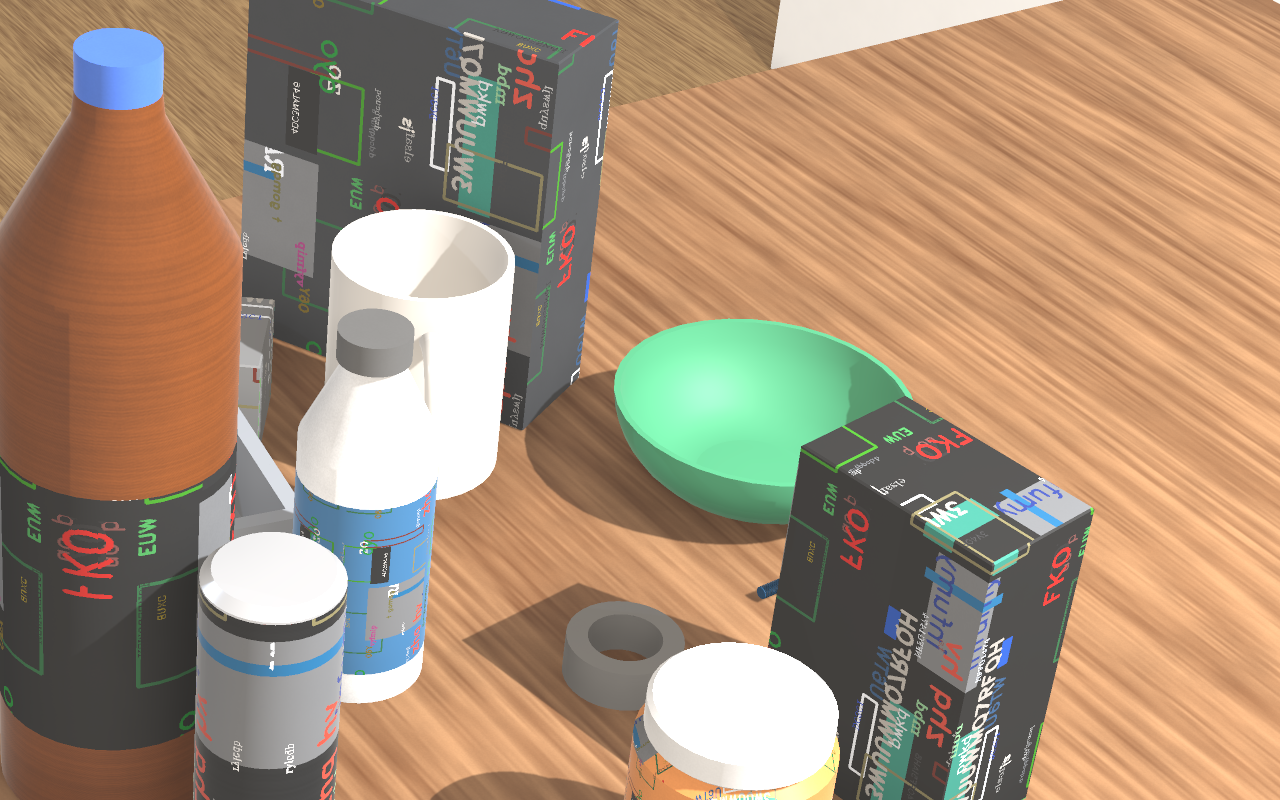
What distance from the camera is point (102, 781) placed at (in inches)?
41.57

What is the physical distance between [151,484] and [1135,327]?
0.660 metres

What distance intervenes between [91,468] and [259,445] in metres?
0.246

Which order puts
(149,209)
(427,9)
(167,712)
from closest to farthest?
1. (149,209)
2. (167,712)
3. (427,9)

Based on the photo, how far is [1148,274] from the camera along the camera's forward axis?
60.15 inches

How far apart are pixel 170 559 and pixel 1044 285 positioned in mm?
641

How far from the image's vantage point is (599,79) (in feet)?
4.178

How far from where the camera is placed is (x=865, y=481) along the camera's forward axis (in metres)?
1.062

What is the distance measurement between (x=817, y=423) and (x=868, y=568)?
0.276 metres

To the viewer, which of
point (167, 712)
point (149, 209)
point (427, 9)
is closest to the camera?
point (149, 209)

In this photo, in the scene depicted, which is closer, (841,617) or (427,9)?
(841,617)

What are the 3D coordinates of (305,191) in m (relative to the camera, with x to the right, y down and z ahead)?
(-0.159, -0.099, 1.325)

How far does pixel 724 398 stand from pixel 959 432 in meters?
0.267

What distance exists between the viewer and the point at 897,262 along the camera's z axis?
4.952 ft

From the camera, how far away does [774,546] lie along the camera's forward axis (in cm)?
127.4

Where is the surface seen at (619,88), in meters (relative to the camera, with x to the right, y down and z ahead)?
(-0.025, -0.373, 3.335)

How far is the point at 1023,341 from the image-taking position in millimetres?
1453

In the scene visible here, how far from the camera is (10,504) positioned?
3.297 ft

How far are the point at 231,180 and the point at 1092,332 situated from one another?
1731mm

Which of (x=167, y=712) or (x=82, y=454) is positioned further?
(x=167, y=712)

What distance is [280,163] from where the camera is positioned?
132.5 centimetres

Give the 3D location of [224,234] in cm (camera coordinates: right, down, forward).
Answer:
(-14.5, -5.8, 97.4)
